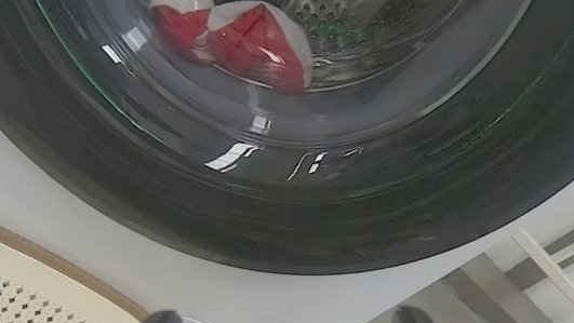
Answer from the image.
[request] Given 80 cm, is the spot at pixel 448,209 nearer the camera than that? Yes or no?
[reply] yes
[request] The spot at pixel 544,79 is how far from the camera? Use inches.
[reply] 13.5 in
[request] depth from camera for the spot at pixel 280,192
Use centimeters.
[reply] 39.3 cm
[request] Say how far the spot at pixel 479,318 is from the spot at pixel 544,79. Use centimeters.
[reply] 124.4 cm
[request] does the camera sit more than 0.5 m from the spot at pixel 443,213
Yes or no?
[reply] no
